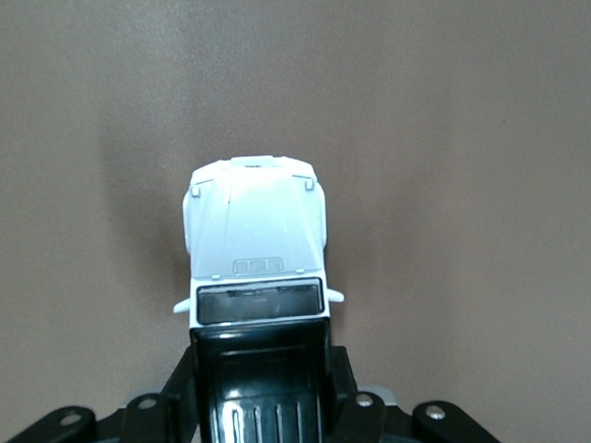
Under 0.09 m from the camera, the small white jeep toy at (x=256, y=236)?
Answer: Nope.
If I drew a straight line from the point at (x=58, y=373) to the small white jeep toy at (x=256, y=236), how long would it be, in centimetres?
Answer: 10.8
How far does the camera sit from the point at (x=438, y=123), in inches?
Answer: 6.6
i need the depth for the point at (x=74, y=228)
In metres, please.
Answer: 0.157
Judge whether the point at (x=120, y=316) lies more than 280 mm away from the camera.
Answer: Nope.
